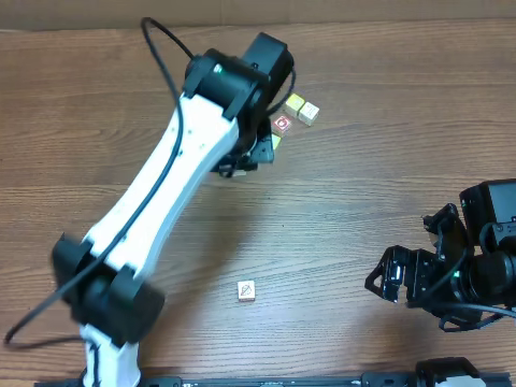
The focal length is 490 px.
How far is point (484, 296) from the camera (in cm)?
51.9
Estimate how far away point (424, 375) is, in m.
0.704
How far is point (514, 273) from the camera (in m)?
0.433
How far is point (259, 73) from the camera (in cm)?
50.4
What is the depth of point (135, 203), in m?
0.464
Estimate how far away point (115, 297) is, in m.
0.458
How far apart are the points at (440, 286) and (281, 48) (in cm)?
33.2
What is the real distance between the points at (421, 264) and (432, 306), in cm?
4.9
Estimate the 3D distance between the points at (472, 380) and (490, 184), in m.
0.309
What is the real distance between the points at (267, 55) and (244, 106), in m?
0.108
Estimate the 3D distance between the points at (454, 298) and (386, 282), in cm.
7.6
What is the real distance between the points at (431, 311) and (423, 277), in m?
0.120
